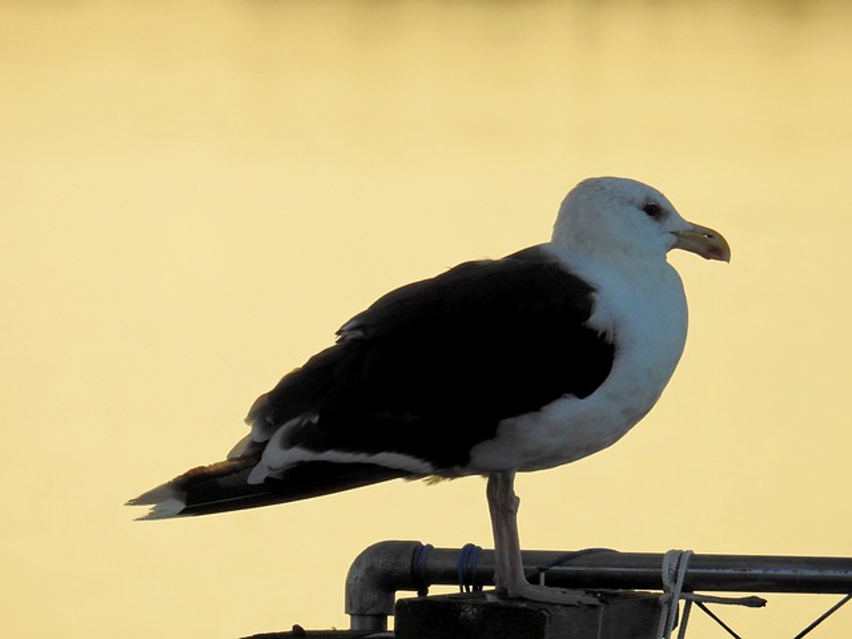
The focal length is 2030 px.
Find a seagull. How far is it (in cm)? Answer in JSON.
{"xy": [479, 374], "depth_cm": 196.2}
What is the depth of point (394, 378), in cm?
195.4
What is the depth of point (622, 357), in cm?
196.8
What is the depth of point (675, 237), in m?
2.113
